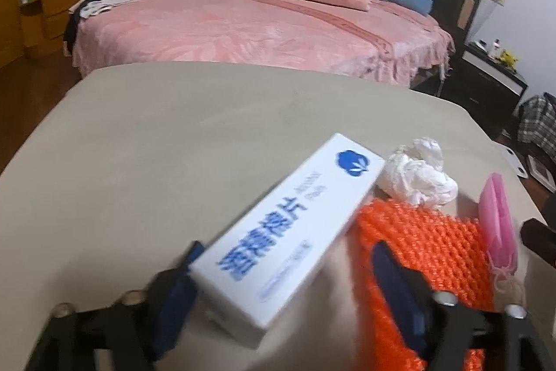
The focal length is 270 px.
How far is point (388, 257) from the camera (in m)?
0.100
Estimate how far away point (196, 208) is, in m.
0.161
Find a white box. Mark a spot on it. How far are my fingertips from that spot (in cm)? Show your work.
Where the fingertips would meet: pixel (289, 248), depth: about 13.1 cm
White box: pixel (252, 270), depth: about 8.4 cm
Ahead = object depth - fingertip depth = 8.4 - 13.1 = -4.7 cm
Right of the fingertips: about -1.2 cm
Down from the fingertips: about -0.5 cm
Straight-line distance = sqrt(ahead^2 + right^2 + down^2) = sqrt((-4.7)^2 + (-1.2)^2 + (-0.5)^2) = 4.9 cm
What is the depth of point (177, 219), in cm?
15.3
